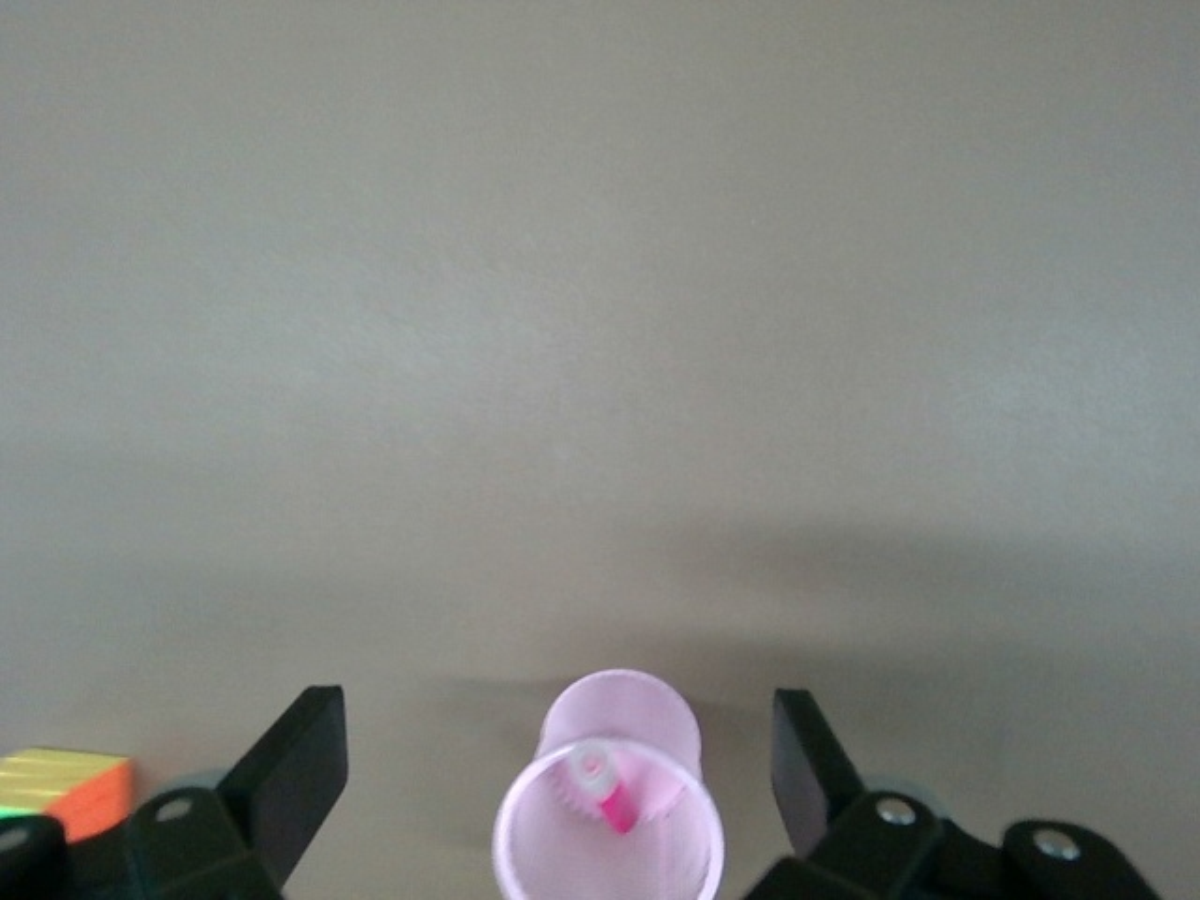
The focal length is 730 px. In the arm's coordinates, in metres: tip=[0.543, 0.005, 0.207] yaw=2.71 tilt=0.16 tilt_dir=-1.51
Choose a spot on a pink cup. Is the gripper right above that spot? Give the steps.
Pink cup: pixel (555, 852)
Spot straight below the gripper: (619, 600)
Offset right in the image ≈ -0.029 m
Offset up in the image ≈ -0.111 m
Image right, in the arm's axes = (cos(yaw), sin(yaw)) = (cos(2.71), sin(2.71)) = (-0.908, 0.418)
Image up, in the arm's axes = (-sin(yaw), cos(yaw)) = (-0.418, -0.908)
Move = offset right × image right + offset up × image up = -0.029 × (-0.908, 0.418) + (-0.111) × (-0.418, -0.908) = (0.073, 0.089) m
Target = tip + move = (0.543, 0.005) + (0.073, 0.089) = (0.616, 0.094) m
Length of the move = √(0.073² + 0.089²) = 0.115 m
Lined up (within 0.02 m)? 0.115 ≥ 0.02, so no
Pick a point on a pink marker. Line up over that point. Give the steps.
Pink marker: pixel (593, 769)
Spot straight below the gripper: (619, 600)
Offset right in the image ≈ -0.014 m
Offset up in the image ≈ -0.082 m
Image right, in the arm's axes = (cos(yaw), sin(yaw)) = (cos(2.71), sin(2.71)) = (-0.908, 0.418)
Image up, in the arm's axes = (-sin(yaw), cos(yaw)) = (-0.418, -0.908)
Move = offset right × image right + offset up × image up = -0.014 × (-0.908, 0.418) + (-0.082) × (-0.418, -0.908) = (0.047, 0.069) m
Target = tip + move = (0.543, 0.005) + (0.047, 0.069) = (0.590, 0.074) m
Length of the move = √(0.047² + 0.069²) = 0.083 m
Lined up before the move (within 0.02 m)? 0.083 ≥ 0.02, so no
